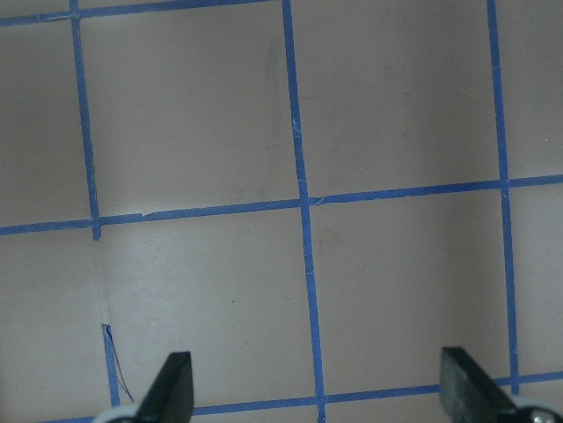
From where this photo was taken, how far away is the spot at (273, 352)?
49.0 cm
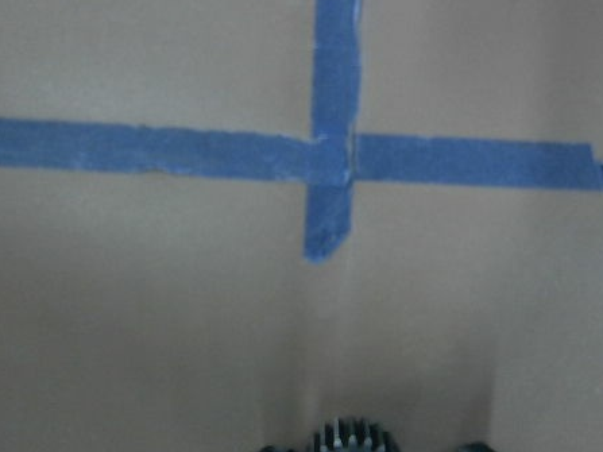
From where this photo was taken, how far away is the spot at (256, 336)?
13.9 cm
